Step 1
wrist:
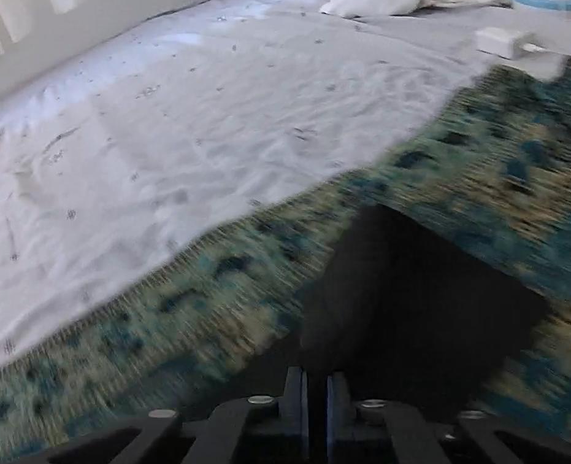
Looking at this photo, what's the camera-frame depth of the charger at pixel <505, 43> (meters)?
From the lens, the charger at pixel <505, 43> is about 0.460 m away.
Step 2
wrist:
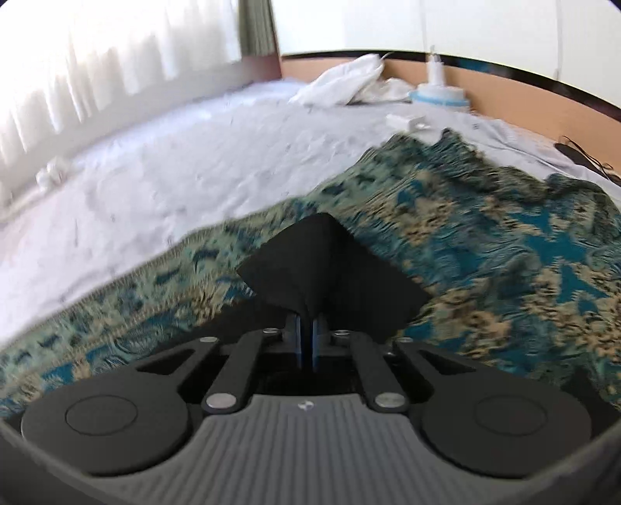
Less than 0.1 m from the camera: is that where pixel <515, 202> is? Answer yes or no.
No.
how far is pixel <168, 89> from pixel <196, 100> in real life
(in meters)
Measured in 3D, the distance from pixel <196, 100> to pixel <168, 89> is 0.149 m.
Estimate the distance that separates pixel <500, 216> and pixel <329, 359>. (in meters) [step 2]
A string stretched from pixel <500, 216> to pixel <329, 359> would measure 0.269 m.
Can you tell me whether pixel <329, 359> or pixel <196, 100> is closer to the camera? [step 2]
Weighing pixel <329, 359> against pixel <196, 100> for camera distance, the nearer is pixel <329, 359>.
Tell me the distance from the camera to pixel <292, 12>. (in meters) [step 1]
The camera sees pixel <292, 12> at a depth of 0.795 m.
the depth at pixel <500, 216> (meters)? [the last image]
The photo places pixel <500, 216> at a depth of 0.257 m.
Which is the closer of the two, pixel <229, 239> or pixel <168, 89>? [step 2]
Looking at pixel <229, 239> and pixel <168, 89>, the camera sits closer to pixel <229, 239>.
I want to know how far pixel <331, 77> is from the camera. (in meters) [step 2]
Seen from the camera, pixel <331, 77> lies at a depth of 0.695 m.
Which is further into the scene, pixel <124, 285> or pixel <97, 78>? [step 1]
Of pixel <124, 285> and pixel <97, 78>, the one farther from the camera is pixel <97, 78>.
